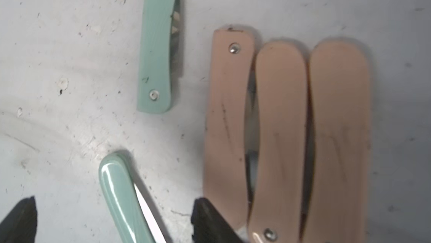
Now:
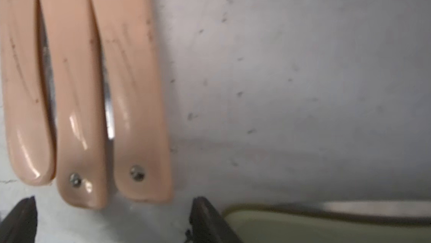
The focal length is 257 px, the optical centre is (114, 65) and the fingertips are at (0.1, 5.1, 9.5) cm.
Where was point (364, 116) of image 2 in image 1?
out of view
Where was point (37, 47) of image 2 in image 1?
[244, 116]
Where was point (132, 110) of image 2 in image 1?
[336, 198]
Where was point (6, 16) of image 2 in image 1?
[219, 85]
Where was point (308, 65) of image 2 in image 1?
out of view
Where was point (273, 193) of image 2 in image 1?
out of view
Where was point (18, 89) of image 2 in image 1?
[223, 146]
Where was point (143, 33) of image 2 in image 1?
[362, 140]
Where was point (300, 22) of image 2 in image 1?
out of view
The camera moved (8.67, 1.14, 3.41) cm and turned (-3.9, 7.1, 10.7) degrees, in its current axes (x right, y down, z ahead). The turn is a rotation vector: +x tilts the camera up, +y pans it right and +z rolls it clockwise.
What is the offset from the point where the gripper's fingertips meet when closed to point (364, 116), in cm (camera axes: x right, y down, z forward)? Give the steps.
Match in image 1: out of view, so can't triangulate
Depth ≈ 8.0 cm
Right of the camera = (x - centre x) * depth / focal length = (364 - 114) * 8.0 / 257 = 7.8 cm
Down from the camera = (y - centre y) * depth / focal length = (116 - 65) * 8.0 / 257 = 1.6 cm
From the fingertips = (right, down, depth) - fingertips = (7.8, 1.6, 8.0) - (0.1, 5.1, 9.5) = (7.7, -3.5, -1.5) cm
Between the fingers? no
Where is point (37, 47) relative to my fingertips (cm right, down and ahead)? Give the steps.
Match in image 1: (244, 116)
Lens distortion: small
Corrected for the turn = (244, 116) rotated by (3.9, -7.1, -10.7) degrees = (211, 75)
Disparity in x = 211 - 37 = 174 px
Pixels from centre = 211 - 114 = 97 px
Depth = (focal length * move right - pixels from centre * move ahead) / disparity = (257 * 8.67 - 97 * 3.41) / 174 = (2228.19 - 330.77) / 174 = 1897.42 / 174 = 10.9 cm
Right of the camera = (x - centre x) * depth / focal length = (37 - 114) * 10.9 / 257 = -3.3 cm
Down from the camera = (y - centre y) * depth / focal length = (47 - 65) * 10.9 / 257 = -0.8 cm
From the fingertips = (right, down, depth) - fingertips = (-3.3, -0.8, 10.9) - (0.1, 5.1, 9.5) = (-3.4, -5.9, 1.4) cm
Between the fingers? no
